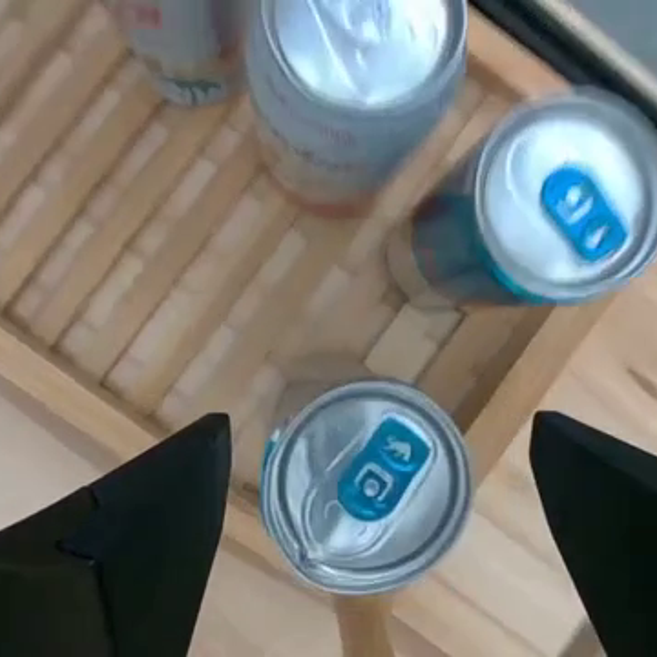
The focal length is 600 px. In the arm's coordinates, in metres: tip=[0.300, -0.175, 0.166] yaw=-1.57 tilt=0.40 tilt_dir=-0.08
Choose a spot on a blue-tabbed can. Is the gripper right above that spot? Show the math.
Blue-tabbed can: pixel (365, 484)
Spot straight below the gripper: (373, 417)
Offset right in the picture ≈ -0.001 m
Offset up in the picture ≈ -0.016 m
Picture right, in the arm's axes = (cos(yaw), sin(yaw)) = (cos(-1.57), sin(-1.57)) = (0.001, -1.000)
Picture up, in the arm's axes = (-sin(yaw), cos(yaw)) = (1.000, 0.001)
Move = offset right * picture right + offset up * picture up = -0.001 * (0.001, -1.000) + (-0.016) * (1.000, 0.001) = (-0.016, 0.001) m
Target = tip + move = (0.300, -0.175) + (-0.016, 0.001) = (0.284, -0.174) m
Length of the move = sqrt((-0.016)^2 + 0.001^2) = 0.016 m
Lined up (within 0.02 m)? 0.016 < 0.02, so yes
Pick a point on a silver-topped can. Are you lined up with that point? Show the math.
Silver-topped can: pixel (356, 73)
Spot straight below the gripper: (373, 417)
Offset right in the picture ≈ -0.002 m
Offset up in the picture ≈ 0.089 m
Picture right, in the arm's axes = (cos(yaw), sin(yaw)) = (cos(-1.57), sin(-1.57)) = (0.001, -1.000)
Picture up, in the arm's axes = (-sin(yaw), cos(yaw)) = (1.000, 0.001)
Move = offset right * picture right + offset up * picture up = -0.002 * (0.001, -1.000) + 0.089 * (1.000, 0.001) = (0.089, 0.002) m
Target = tip + move = (0.300, -0.175) + (0.089, 0.002) = (0.389, -0.173) m
Length of the move = sqrt(0.089^2 + 0.002^2) = 0.089 m
Lined up (within 0.02 m)? 0.089 >= 0.02, so no
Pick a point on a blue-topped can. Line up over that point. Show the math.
Blue-topped can: pixel (570, 201)
Spot straight below the gripper: (373, 417)
Offset right in the picture ≈ 0.051 m
Offset up in the picture ≈ 0.053 m
Picture right, in the arm's axes = (cos(yaw), sin(yaw)) = (cos(-1.57), sin(-1.57)) = (0.001, -1.000)
Picture up, in the arm's axes = (-sin(yaw), cos(yaw)) = (1.000, 0.001)
Move = offset right * picture right + offset up * picture up = 0.051 * (0.001, -1.000) + 0.053 * (1.000, 0.001) = (0.053, -0.051) m
Target = tip + move = (0.300, -0.175) + (0.053, -0.051) = (0.353, -0.226) m
Length of the move = sqrt(0.053^2 + (-0.051)^2) = 0.074 m
Lined up already (within 0.02 m)? 0.074 >= 0.02, so no
